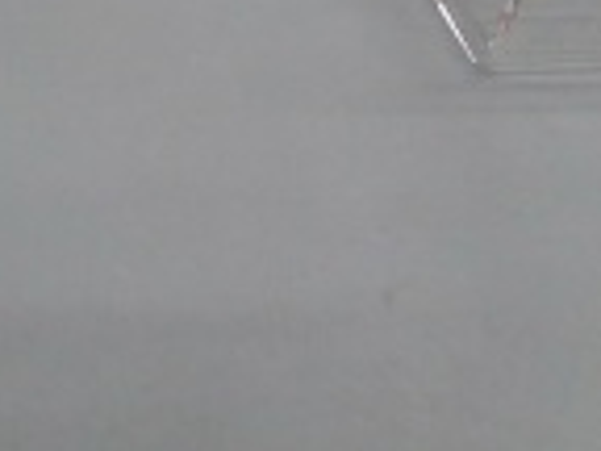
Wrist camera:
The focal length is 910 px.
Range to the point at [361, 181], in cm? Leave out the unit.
21
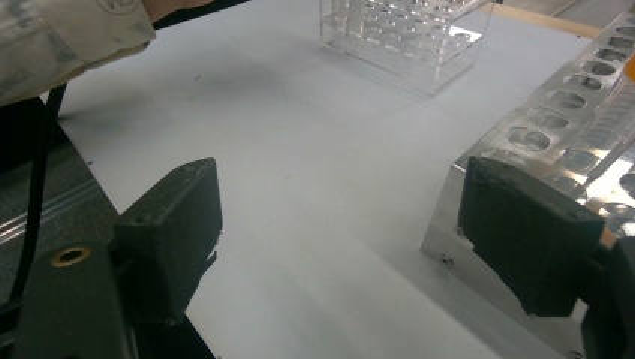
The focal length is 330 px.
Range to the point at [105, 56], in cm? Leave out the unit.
26
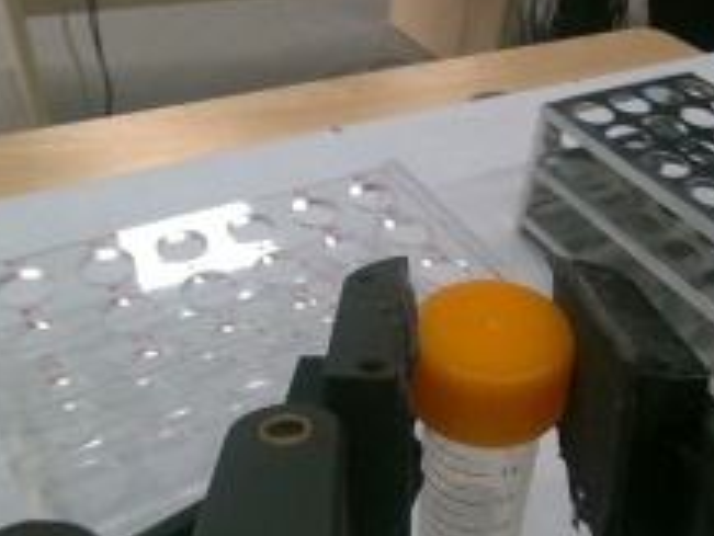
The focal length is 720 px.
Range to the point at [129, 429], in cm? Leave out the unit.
19
